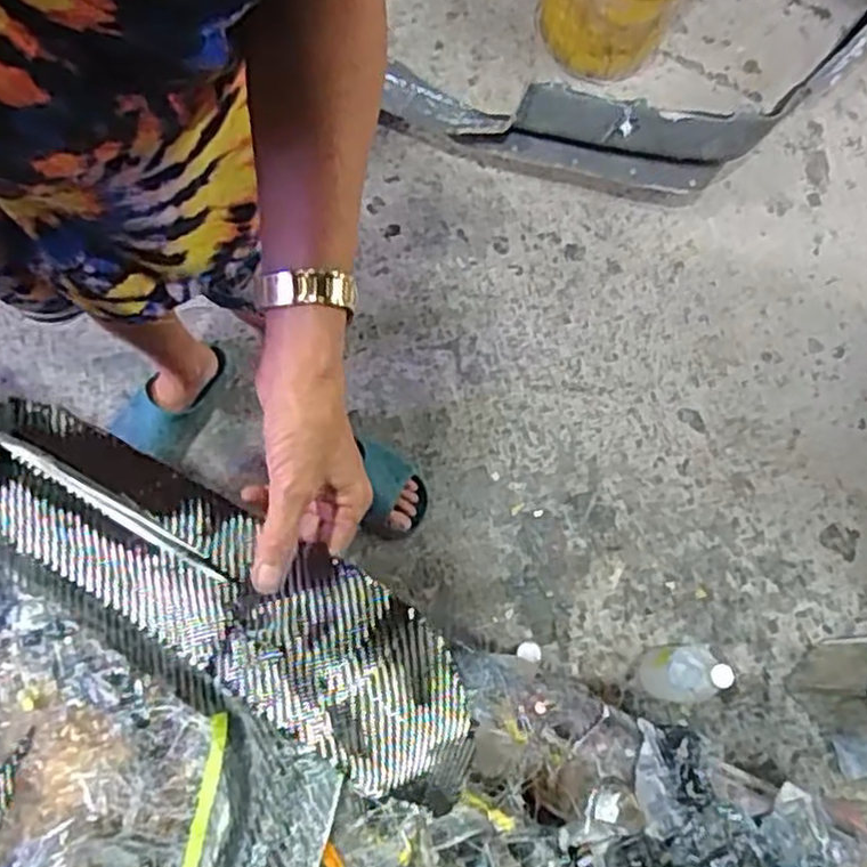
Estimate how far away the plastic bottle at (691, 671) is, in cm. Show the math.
Endpoints: (634, 675), (735, 675)
Physical size ≈ 14.9 cm
Size in the image = 735 - 634 = 101 px
Focal length ≈ 810 px
Depth = focal length * physical size / size in the image = 810 * 14.9 / 101 = 119.5 cm
